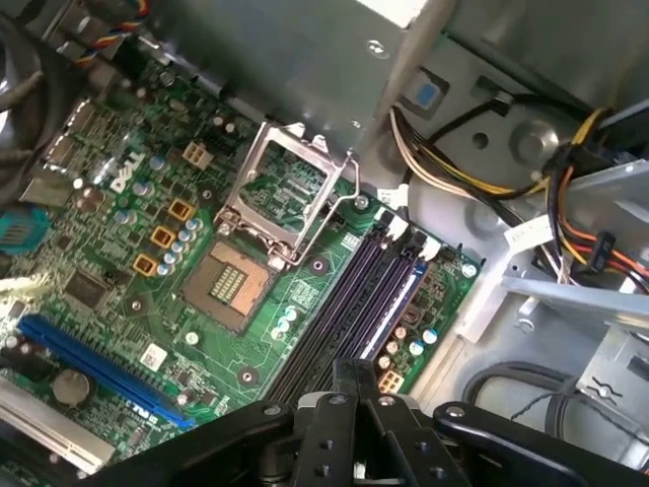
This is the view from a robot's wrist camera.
Q: distance from camera to the open processor socket at (236,283)?
A: It's 229 mm away.
Q: If I'm looking through this camera, how far away is the point at (215,404)?
A: It's roughly 229 mm from the lens.
Q: How much distance separates the camera from the point at (233,163)?
A: I'd estimate 230 mm.
Q: The open processor socket at (236,283) and the point at (233,163): distance?
A: My estimate is 68 mm.
Q: distance camera the point at (186,339)
A: That's 229 mm.
Q: Taking depth into account, what's the distance between the point at (466,282) and the point at (186,339)?
A: That's roughly 165 mm.
Q: Give the depth of the point at (390,234) relative to the camera.
A: Close to 215 mm.
